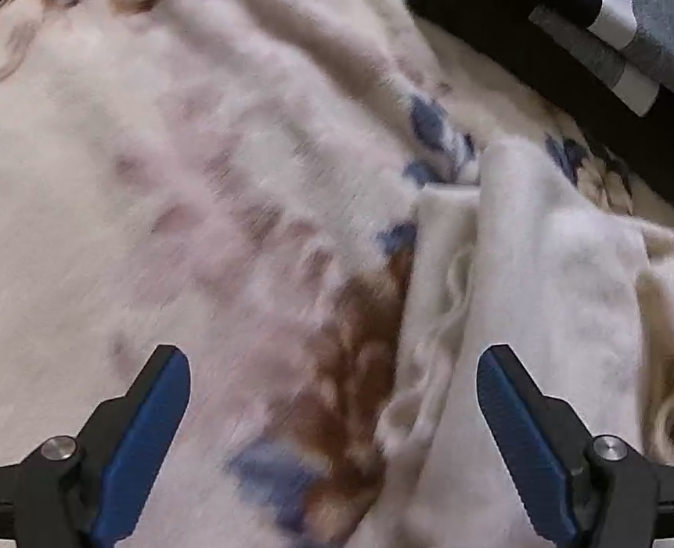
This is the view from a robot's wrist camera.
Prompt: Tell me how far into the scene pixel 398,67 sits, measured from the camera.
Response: approximately 249 mm

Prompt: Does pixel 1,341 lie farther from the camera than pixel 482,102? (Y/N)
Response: N

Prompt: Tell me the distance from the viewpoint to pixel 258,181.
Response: approximately 206 mm

